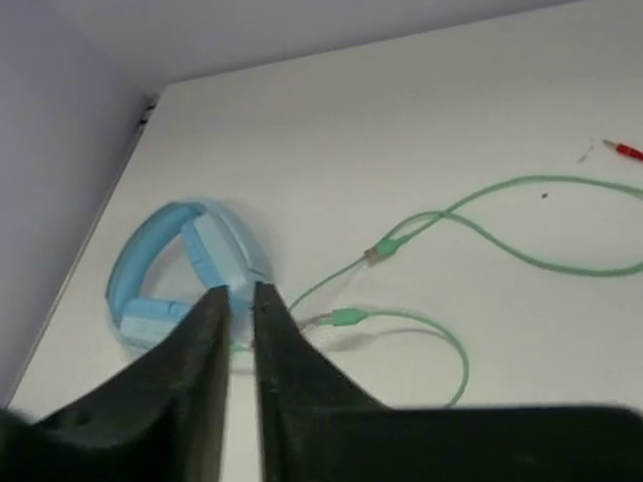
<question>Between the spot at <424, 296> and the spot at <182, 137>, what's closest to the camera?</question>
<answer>The spot at <424, 296>.</answer>
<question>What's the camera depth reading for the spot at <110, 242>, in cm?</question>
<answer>About 83.9 centimetres.</answer>
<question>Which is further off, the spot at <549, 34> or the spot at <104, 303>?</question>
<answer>The spot at <104, 303>.</answer>
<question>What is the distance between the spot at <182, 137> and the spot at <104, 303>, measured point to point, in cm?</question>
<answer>About 25.8 centimetres.</answer>
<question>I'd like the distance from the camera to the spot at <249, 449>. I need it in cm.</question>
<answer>About 56.4 centimetres.</answer>
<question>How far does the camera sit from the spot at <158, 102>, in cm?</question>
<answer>About 97.5 centimetres.</answer>
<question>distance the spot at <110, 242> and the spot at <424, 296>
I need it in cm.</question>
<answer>About 47.6 centimetres.</answer>
